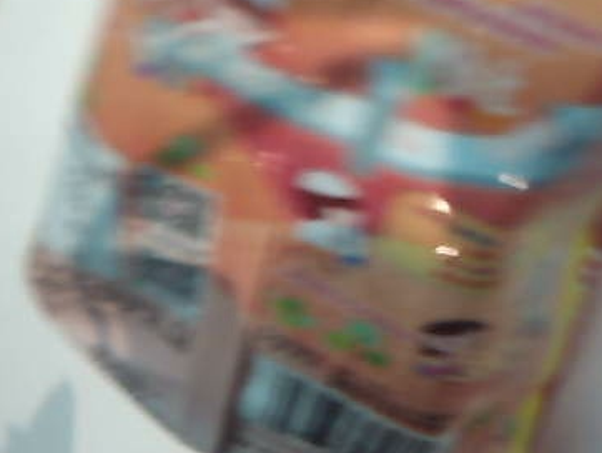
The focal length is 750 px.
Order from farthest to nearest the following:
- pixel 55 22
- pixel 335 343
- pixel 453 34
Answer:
1. pixel 55 22
2. pixel 335 343
3. pixel 453 34

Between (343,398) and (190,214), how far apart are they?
0.04 m

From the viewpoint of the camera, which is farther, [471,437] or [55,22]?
[55,22]

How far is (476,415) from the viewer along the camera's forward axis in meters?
0.12

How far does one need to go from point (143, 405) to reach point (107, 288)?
32 millimetres

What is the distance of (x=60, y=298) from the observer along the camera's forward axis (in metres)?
0.14

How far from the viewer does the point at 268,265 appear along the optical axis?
106 mm

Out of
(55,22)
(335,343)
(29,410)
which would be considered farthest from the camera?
(29,410)

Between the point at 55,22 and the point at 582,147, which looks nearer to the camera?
the point at 582,147

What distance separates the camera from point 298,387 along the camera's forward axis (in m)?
0.12

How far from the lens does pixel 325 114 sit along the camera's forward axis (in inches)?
3.32

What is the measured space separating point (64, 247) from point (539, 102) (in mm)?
84

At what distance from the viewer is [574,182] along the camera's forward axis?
8.5 centimetres

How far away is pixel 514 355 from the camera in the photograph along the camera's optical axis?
4.35 inches

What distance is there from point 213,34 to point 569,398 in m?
0.12

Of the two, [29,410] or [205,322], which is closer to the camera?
[205,322]

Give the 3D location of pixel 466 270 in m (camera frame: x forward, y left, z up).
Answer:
(0.091, -0.020, -0.005)

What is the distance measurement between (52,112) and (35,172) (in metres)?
0.03

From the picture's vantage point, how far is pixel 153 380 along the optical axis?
0.470 ft

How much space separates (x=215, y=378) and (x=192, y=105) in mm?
58

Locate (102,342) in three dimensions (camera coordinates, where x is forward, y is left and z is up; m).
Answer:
(0.146, 0.037, -0.022)

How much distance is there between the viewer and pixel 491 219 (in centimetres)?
8.4

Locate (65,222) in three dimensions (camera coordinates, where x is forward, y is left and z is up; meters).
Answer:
(0.123, 0.037, 0.001)
